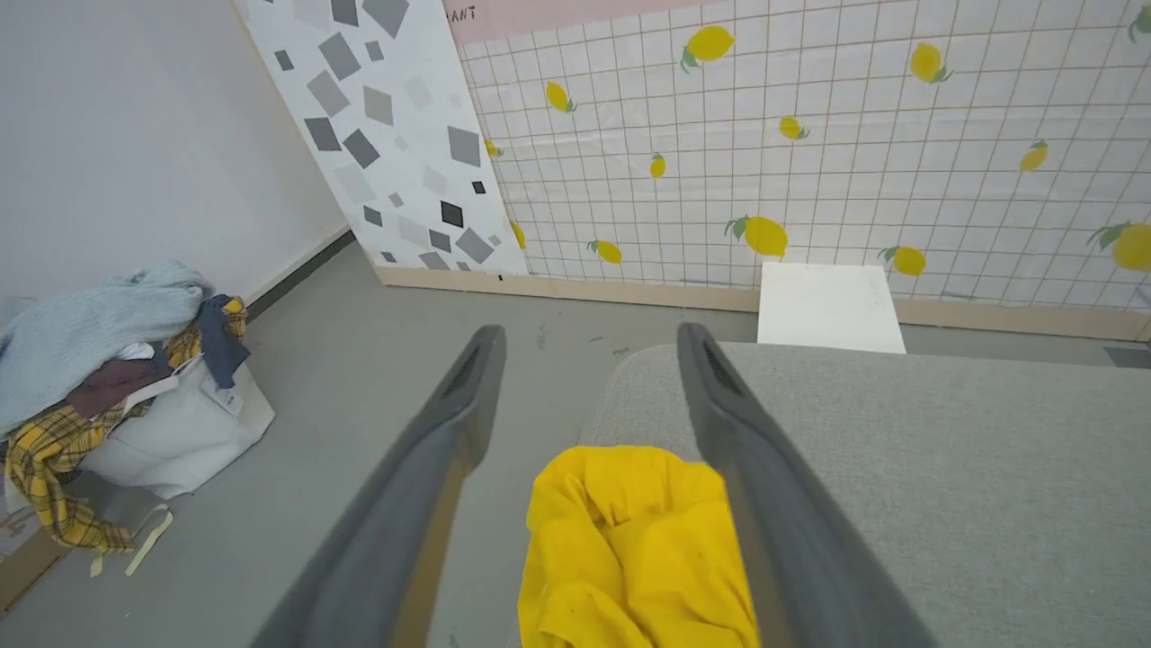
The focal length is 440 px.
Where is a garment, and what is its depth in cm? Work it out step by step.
Location: (226, 352)
Edges: (216, 295), (231, 387)
Size in the image = sqrt((231 - 216)^2 + (387 - 295)^2) = 93 px
Actual size ≈ 19.7 cm
Distance from the camera = focal length * actual size / size in the image = 440 * 19.7 / 93 = 93.2 cm
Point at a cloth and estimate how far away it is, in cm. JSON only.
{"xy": [633, 568], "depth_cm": 24.4}
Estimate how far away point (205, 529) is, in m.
0.838
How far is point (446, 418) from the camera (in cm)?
8.1
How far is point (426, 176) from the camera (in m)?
1.052
